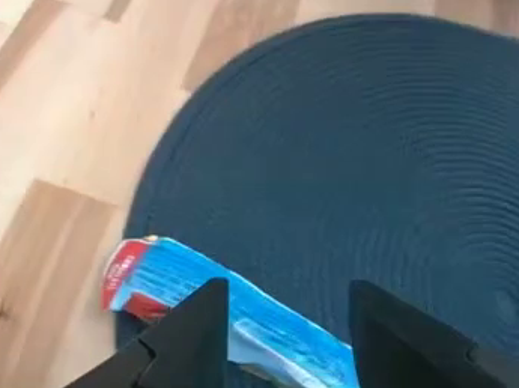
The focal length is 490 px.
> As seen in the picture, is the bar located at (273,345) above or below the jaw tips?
below
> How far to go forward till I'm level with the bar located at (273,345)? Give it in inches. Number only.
2.5
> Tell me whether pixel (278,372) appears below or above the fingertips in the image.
below
